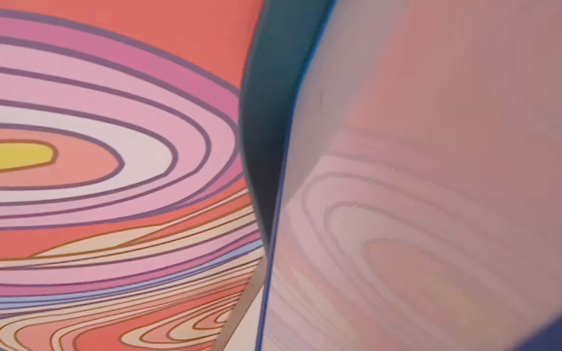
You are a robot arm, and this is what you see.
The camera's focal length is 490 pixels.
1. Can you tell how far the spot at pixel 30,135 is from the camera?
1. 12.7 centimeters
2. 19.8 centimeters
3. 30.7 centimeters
3
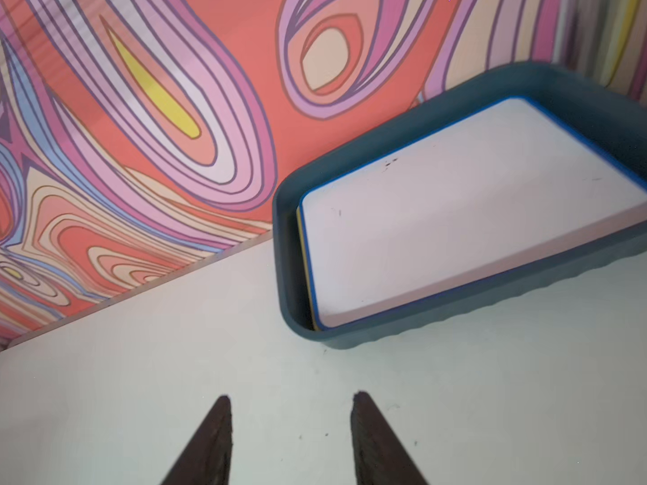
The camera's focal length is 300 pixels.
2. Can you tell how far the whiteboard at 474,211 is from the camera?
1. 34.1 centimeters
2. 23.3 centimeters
1
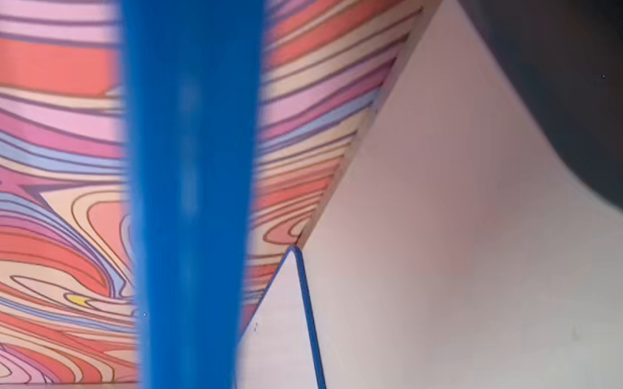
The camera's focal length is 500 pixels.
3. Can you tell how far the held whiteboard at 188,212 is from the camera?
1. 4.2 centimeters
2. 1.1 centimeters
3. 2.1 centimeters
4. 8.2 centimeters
1
